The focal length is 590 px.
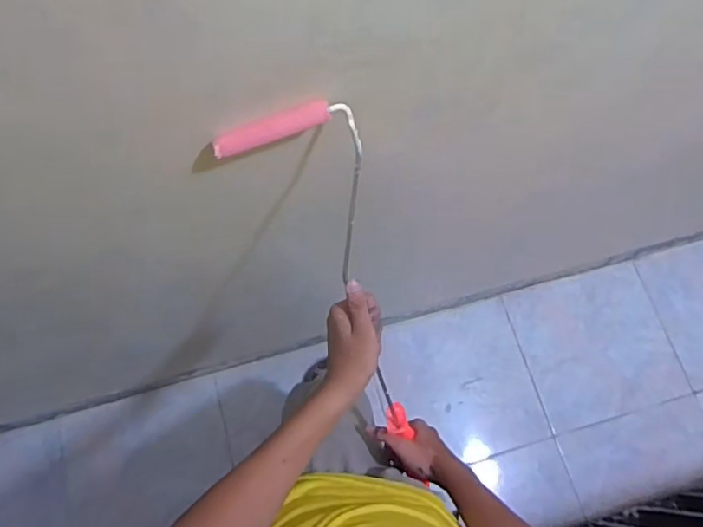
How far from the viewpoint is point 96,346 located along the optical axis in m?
1.117

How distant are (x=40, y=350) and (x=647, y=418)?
145.4 centimetres

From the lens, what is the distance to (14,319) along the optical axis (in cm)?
96.2

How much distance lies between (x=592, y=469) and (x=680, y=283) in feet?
1.951

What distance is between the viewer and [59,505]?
1511mm

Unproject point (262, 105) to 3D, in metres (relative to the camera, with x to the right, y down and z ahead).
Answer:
(-0.080, -0.142, 0.520)

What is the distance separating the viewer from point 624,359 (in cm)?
160.4

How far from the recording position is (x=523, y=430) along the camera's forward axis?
154.2cm

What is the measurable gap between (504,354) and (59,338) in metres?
1.079

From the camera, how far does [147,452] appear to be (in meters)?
1.407

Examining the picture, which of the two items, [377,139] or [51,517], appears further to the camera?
[51,517]

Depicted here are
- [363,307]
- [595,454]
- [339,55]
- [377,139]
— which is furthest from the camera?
[595,454]

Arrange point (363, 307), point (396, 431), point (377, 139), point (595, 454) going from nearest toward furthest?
point (377, 139) < point (363, 307) < point (396, 431) < point (595, 454)

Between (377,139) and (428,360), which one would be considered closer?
(377,139)

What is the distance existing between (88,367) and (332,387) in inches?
28.80

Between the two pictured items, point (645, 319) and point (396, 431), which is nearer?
point (396, 431)

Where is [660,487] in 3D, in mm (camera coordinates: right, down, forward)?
(767, 556, 1482)

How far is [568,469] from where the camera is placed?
149.4 cm

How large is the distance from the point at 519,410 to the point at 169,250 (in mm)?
1086

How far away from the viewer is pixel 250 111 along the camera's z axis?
522mm

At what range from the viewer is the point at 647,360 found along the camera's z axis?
1.601 metres

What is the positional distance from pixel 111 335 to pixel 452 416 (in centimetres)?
87.5

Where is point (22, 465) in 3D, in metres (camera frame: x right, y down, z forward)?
(-0.815, 0.500, 1.455)
